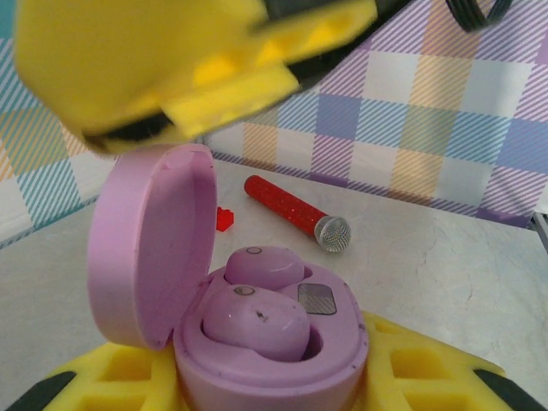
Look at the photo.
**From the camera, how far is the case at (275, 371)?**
2.1 in

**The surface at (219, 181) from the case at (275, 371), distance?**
25.3 in

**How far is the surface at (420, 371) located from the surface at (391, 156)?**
26.9 in

